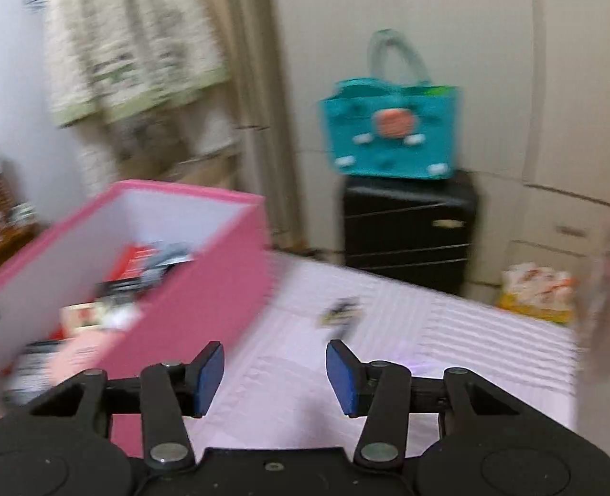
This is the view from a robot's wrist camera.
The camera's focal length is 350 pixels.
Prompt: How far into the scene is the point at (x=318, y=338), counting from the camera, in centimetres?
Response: It's 31.6 cm away.

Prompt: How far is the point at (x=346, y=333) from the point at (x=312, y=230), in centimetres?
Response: Somewhere around 96.8 cm.

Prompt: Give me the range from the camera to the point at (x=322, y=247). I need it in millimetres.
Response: Looks like 1304 mm.

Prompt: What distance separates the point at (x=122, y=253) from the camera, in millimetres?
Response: Approximately 414 mm.

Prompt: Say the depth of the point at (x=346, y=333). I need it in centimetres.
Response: It's 31.8 cm away.

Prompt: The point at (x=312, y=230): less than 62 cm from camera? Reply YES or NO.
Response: NO

